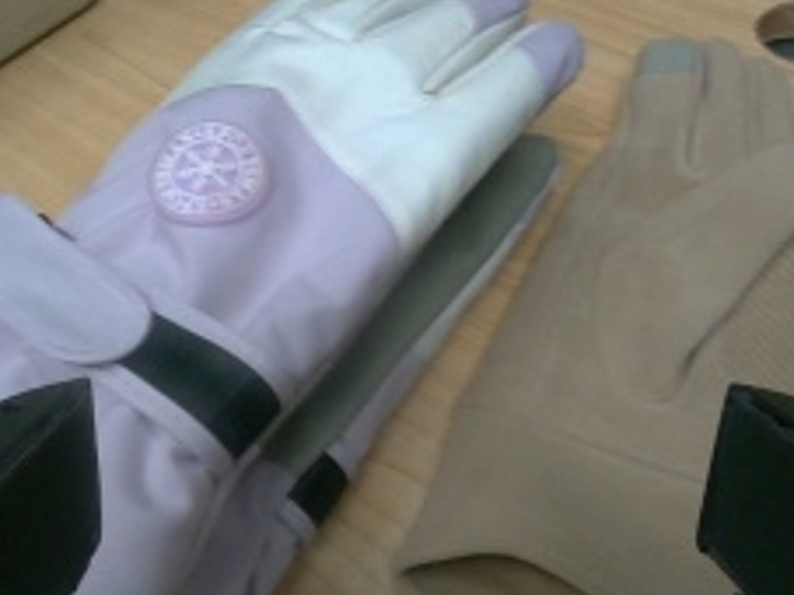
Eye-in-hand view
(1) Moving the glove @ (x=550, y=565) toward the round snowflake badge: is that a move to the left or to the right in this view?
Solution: left
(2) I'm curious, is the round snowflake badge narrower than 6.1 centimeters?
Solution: Yep.
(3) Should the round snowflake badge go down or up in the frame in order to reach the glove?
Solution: down
